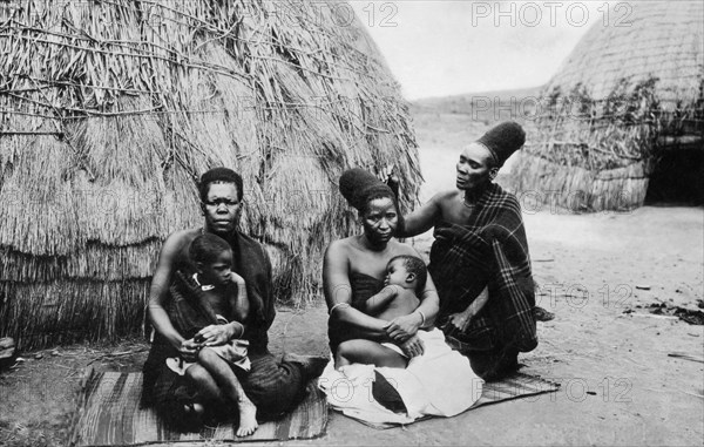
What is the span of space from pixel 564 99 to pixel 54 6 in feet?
26.5

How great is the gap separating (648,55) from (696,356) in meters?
6.54

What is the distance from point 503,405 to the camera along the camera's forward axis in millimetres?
2984

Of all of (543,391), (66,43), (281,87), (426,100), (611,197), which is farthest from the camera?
(426,100)

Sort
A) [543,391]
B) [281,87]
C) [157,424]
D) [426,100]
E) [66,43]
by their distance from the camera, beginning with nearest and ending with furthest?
[157,424] → [543,391] → [66,43] → [281,87] → [426,100]

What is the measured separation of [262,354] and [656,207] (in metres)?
7.84

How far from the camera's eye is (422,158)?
13633 mm

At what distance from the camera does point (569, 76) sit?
10.1 m

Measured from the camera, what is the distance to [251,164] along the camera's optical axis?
4.11 metres

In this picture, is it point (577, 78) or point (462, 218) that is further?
point (577, 78)

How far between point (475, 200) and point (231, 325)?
1.57 metres

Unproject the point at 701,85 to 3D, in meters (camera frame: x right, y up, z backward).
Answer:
(4.89, 1.94, -8.53)

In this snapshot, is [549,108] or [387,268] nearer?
[387,268]

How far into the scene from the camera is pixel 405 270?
10.1 feet

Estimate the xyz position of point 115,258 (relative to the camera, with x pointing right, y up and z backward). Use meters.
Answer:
(-1.41, -0.21, -3.63)

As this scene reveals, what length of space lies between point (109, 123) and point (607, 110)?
25.2 ft

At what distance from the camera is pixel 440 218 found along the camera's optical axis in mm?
3586

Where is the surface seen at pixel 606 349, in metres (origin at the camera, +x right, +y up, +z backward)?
(1.67, -0.83, -4.01)

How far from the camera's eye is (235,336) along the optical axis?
8.92 ft

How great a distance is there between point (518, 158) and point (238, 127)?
759 centimetres

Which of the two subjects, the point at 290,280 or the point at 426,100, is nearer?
the point at 290,280

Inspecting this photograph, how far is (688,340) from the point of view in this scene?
4.19 m

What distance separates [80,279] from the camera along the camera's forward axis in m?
3.59
